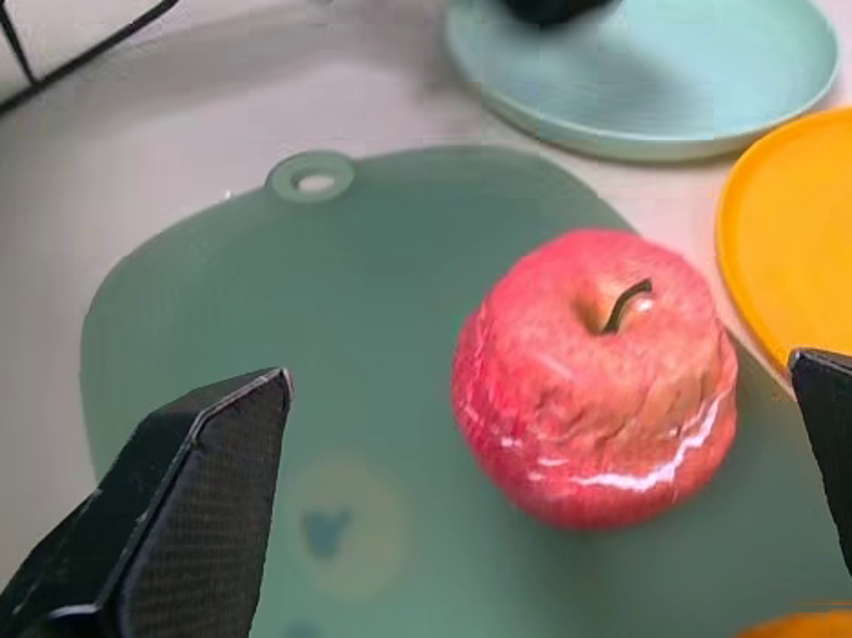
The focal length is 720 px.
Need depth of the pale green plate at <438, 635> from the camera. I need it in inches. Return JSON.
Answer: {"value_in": 7.6}
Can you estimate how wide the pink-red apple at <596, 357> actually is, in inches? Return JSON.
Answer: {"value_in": 2.9}
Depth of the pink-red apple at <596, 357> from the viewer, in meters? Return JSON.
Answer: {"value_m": 0.172}
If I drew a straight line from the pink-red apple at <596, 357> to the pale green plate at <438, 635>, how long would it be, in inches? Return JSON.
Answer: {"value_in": 3.4}
